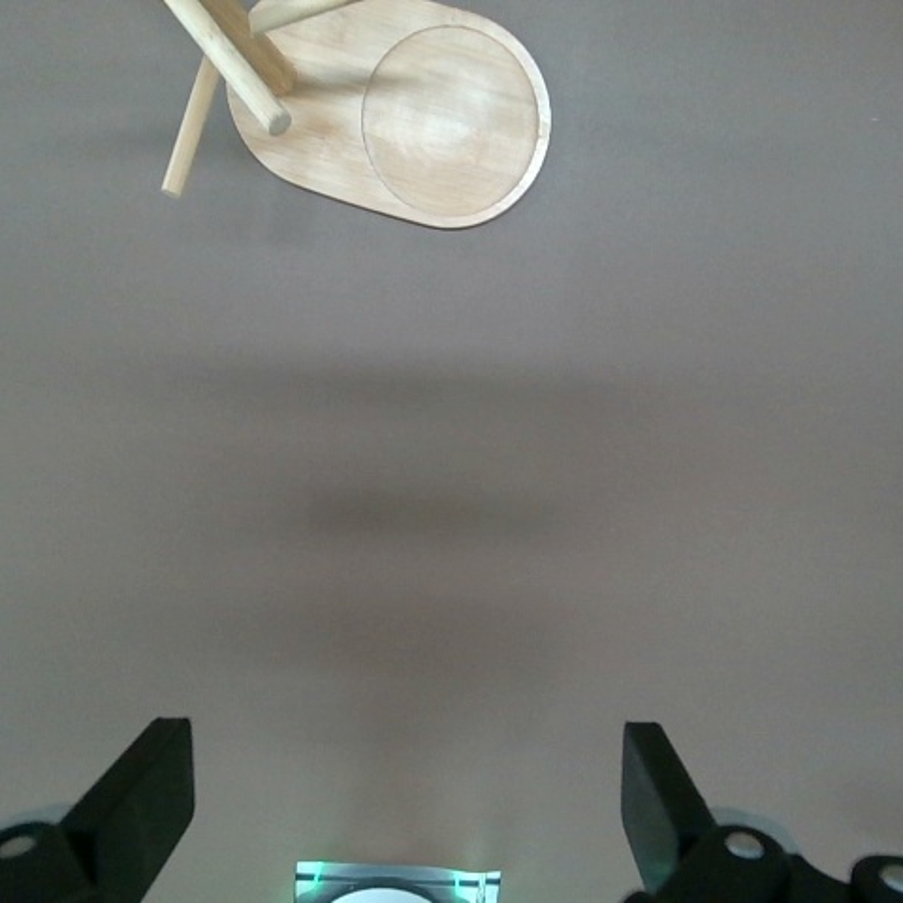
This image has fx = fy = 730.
Are the gripper fingertips closer than 100 cm to the rack near (416, 121)?
yes
